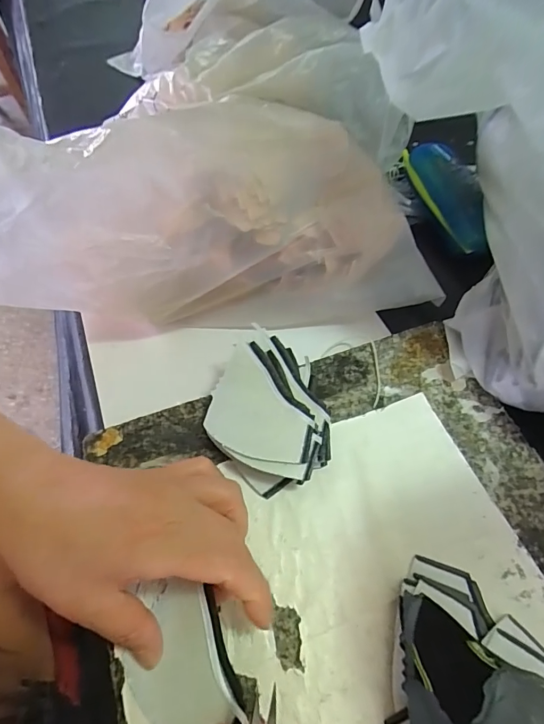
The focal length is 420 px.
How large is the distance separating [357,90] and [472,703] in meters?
0.47

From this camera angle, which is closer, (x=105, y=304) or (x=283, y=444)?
(x=283, y=444)

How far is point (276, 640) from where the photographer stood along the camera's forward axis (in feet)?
0.79

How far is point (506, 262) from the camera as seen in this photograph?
0.32 meters

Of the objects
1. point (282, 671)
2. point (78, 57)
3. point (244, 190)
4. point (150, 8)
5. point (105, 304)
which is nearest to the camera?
point (282, 671)

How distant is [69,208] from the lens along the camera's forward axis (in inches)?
9.68

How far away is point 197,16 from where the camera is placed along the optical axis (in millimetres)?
472

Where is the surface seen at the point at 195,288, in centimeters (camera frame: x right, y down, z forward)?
(-6.1, -5.9, 33.8)

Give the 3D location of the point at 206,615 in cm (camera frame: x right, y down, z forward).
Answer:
(-3.6, 13.9, 22.9)

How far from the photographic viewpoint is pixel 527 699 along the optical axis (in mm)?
204

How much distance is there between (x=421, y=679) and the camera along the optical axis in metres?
0.21

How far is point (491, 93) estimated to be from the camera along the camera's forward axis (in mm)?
301

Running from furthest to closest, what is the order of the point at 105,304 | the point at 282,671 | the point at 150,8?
the point at 150,8 → the point at 105,304 → the point at 282,671

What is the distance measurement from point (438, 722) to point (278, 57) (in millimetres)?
522

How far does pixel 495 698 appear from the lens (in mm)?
205

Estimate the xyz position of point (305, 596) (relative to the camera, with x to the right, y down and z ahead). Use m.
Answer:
(0.020, 0.140, 0.251)

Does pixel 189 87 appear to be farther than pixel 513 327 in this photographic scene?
Yes

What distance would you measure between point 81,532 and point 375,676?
17.6 centimetres

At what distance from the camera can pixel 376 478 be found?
283mm

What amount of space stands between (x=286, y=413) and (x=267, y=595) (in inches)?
4.35

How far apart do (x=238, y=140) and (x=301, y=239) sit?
0.09m

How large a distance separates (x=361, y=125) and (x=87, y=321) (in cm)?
31.6

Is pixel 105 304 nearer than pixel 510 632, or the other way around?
pixel 510 632
